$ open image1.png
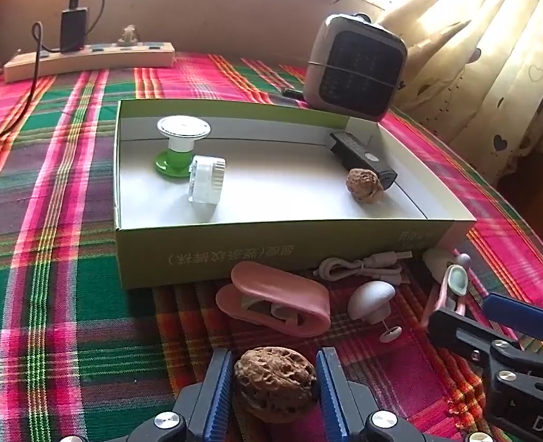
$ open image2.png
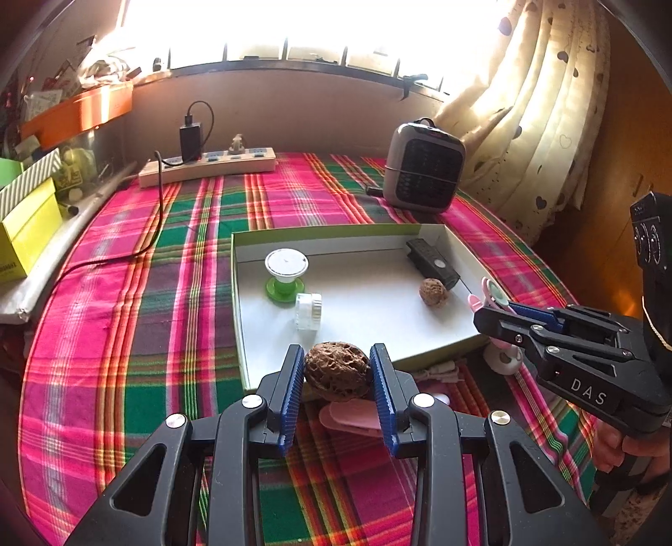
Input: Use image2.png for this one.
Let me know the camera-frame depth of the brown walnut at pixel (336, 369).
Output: The depth of the brown walnut at pixel (336, 369) is 4.0 in.
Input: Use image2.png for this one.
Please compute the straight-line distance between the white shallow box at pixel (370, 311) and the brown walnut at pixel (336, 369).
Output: A straight line from the white shallow box at pixel (370, 311) to the brown walnut at pixel (336, 369) would be 4.8 in long.
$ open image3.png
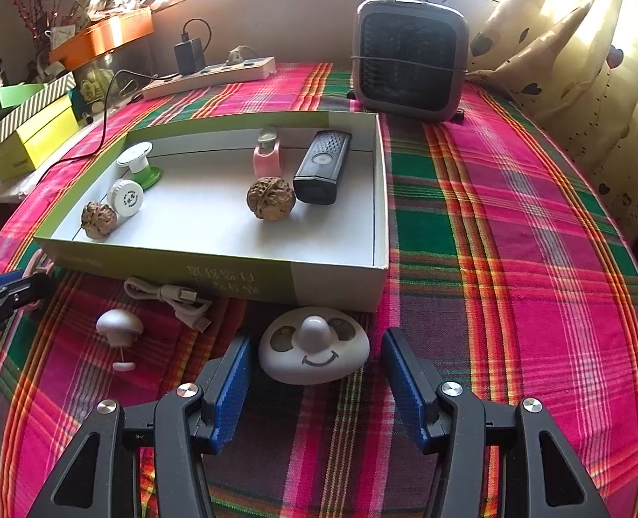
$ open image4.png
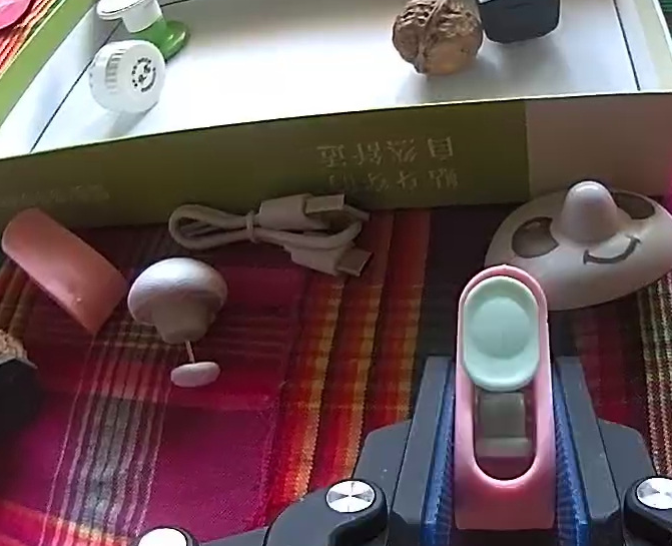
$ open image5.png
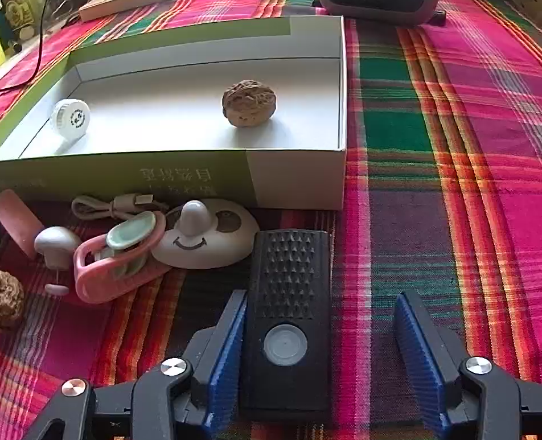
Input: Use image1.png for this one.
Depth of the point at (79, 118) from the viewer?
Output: The point at (79, 118) has a depth from the camera of 9.7 in.
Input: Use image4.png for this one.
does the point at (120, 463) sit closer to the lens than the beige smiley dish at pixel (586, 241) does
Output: No.
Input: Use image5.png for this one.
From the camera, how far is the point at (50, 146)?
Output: Relative to the camera, the point at (50, 146) sits at a depth of 8.6 in.
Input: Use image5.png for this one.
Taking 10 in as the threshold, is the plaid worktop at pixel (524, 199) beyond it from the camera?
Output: No.
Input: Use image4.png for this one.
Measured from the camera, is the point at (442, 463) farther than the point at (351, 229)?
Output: No.
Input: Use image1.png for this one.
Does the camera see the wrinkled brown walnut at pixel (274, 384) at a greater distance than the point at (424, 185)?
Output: No.
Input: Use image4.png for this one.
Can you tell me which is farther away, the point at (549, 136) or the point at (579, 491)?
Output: When the point at (549, 136) and the point at (579, 491) are compared by camera distance, the farther is the point at (549, 136).
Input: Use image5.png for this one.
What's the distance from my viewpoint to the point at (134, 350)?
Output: The distance between the lens and the point at (134, 350) is 4.9 in.
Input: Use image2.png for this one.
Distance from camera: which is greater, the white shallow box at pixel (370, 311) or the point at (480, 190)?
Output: Ranking the white shallow box at pixel (370, 311) and the point at (480, 190) by depth, the farther comes out as the point at (480, 190).
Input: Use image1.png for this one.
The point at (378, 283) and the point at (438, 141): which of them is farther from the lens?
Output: Looking at the point at (378, 283) and the point at (438, 141), the one further back is the point at (438, 141).
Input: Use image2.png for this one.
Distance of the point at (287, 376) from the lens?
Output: The photo places the point at (287, 376) at a depth of 3.5 in.
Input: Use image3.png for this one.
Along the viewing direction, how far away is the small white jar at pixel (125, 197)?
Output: The small white jar at pixel (125, 197) has a depth from the camera of 6.8 in.
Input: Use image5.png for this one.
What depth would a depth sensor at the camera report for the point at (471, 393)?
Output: The camera is separated from the point at (471, 393) by 2.5 in.
